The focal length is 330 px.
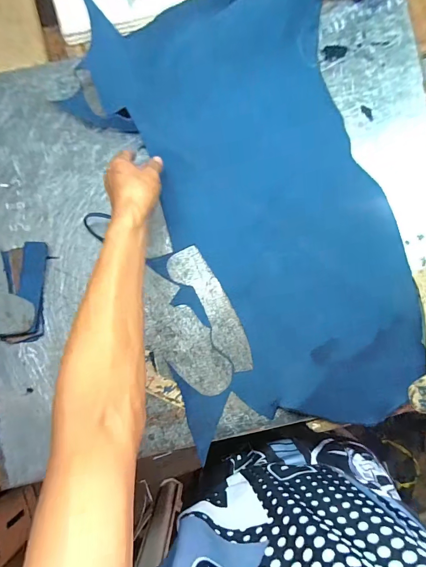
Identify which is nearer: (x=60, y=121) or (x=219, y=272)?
(x=219, y=272)

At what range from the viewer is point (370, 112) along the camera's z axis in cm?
55.1

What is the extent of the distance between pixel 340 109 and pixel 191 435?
1.817 feet

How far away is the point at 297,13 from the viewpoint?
0.555 m

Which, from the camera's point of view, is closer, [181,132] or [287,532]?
[287,532]

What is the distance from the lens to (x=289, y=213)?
0.525 meters

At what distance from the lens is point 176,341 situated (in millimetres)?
506

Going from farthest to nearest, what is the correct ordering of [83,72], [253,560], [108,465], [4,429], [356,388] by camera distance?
[83,72]
[4,429]
[356,388]
[253,560]
[108,465]

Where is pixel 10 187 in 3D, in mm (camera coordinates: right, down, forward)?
(-305, -134, 575)

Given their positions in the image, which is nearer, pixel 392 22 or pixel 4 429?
pixel 4 429

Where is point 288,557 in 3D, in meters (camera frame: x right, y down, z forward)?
(0.068, 0.247, 0.252)

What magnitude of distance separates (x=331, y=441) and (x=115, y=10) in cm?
77.8

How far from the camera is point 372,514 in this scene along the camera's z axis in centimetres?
27.8

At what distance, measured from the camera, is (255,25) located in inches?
22.11

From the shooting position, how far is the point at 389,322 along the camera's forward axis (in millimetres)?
466

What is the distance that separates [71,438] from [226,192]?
1.340 feet

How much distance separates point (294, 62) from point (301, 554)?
64.7 centimetres

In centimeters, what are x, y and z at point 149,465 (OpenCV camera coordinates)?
(-26.8, 79.7, 133.1)

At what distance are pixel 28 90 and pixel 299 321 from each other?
21.80 inches

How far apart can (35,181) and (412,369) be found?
2.089 feet

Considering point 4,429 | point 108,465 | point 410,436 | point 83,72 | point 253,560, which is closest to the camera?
point 108,465

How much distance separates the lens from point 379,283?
484 millimetres

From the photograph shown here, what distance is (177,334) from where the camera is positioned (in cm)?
50.8
